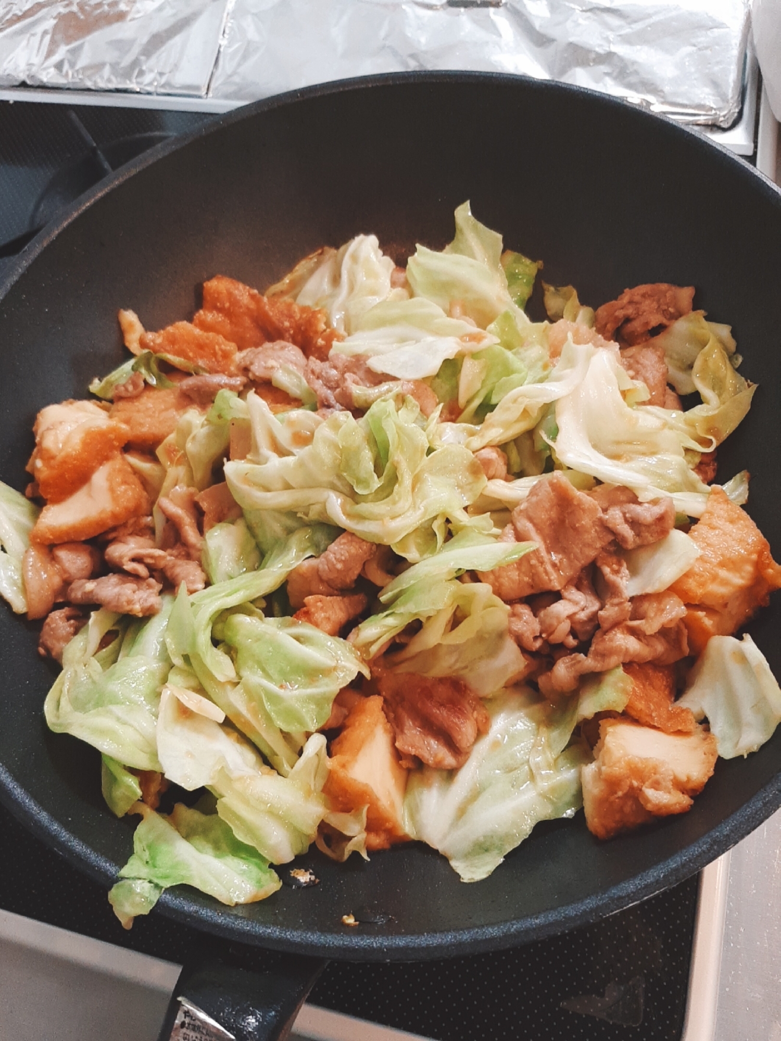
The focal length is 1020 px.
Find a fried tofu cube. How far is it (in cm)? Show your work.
Pixel: (368, 774)
Endpoints: (357, 703), (381, 849)
Size in the image = √((381 − 357)² + (849 − 703)²) = 148 px
Actual size ≈ 4.4 cm
Depth = focal length × actual size / size in the image = 1020 × 4.4 / 148 = 30.3 cm
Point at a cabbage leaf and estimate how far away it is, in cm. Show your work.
Pixel: (364, 475)
Endpoints: (227, 479), (483, 475)
Size in the image = √((483 − 227)² + (479 − 475)²) = 256 px
Actual size ≈ 8.3 cm
Depth = focal length × actual size / size in the image = 1020 × 8.3 / 256 = 33.1 cm
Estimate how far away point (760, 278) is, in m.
0.36
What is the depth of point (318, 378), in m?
0.37
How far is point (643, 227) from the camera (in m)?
0.40
